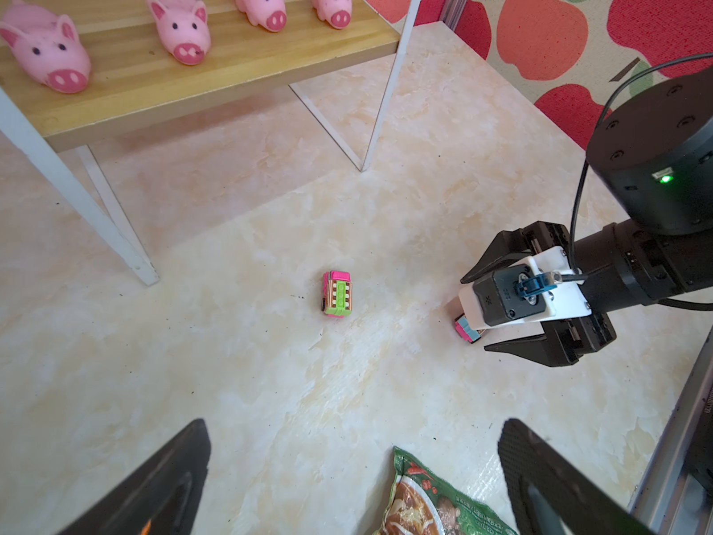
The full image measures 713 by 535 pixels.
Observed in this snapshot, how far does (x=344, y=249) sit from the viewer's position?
0.36 metres

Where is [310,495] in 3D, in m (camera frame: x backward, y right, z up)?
(-0.252, -0.038, -0.176)

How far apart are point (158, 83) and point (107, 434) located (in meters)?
0.25

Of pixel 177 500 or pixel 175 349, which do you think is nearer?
pixel 177 500

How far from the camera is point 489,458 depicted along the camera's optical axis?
293 millimetres

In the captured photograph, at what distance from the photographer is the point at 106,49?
195 mm

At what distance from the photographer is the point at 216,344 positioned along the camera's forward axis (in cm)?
28.5

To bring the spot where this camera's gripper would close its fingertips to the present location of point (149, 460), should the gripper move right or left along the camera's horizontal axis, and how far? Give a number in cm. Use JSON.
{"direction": "left", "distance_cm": 5.1}

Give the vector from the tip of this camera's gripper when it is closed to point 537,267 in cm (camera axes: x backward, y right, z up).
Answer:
(-13.3, 13.9, 4.9)

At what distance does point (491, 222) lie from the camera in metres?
0.43

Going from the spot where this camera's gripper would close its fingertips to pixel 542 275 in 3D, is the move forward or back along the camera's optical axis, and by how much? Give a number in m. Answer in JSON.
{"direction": "forward", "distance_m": 0.114}

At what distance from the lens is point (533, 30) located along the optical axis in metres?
0.59

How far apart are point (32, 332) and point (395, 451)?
330 mm

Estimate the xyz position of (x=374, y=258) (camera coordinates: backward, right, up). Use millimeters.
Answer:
(-362, 21, 11)

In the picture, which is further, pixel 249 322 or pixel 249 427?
pixel 249 322

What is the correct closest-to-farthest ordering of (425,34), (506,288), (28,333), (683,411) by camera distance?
1. (506,288)
2. (28,333)
3. (683,411)
4. (425,34)

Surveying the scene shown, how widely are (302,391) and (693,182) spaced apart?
297mm

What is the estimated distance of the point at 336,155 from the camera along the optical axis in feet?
1.38

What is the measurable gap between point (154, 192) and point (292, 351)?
232 millimetres

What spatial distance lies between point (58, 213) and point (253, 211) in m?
0.19

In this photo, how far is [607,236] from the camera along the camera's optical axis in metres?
0.22

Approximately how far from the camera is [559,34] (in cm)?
55.8

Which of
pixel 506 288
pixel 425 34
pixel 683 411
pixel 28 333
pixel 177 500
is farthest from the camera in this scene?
pixel 425 34

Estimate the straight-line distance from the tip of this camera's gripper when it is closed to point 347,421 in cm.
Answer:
20.4

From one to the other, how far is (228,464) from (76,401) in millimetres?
132

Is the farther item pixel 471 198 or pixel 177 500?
pixel 471 198

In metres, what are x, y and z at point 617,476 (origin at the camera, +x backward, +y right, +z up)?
(-0.312, 0.267, -0.200)
